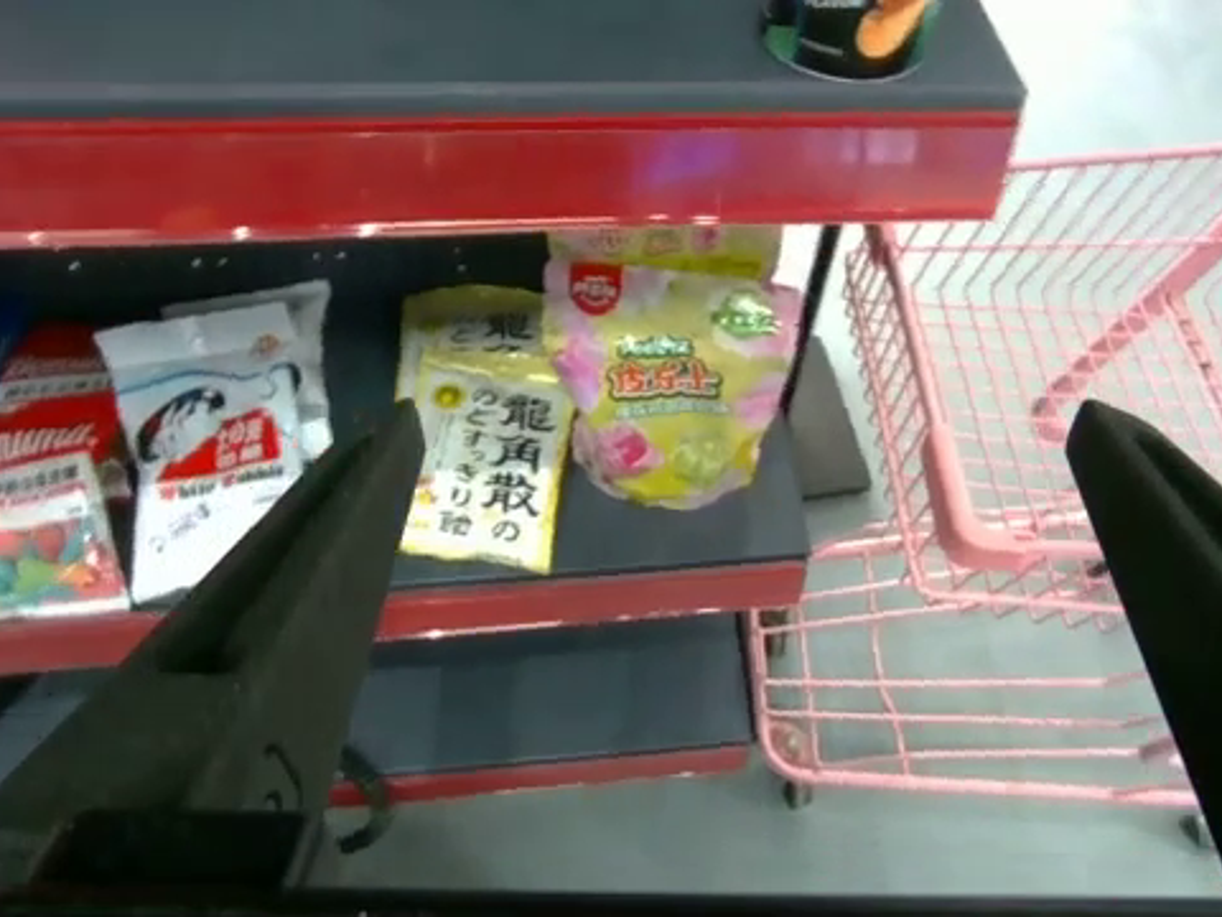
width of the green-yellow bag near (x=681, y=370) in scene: 15.8 centimeters
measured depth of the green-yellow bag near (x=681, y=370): 57.6 centimeters
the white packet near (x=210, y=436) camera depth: 63.8 centimeters
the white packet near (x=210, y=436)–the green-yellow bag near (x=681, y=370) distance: 36.8 centimeters
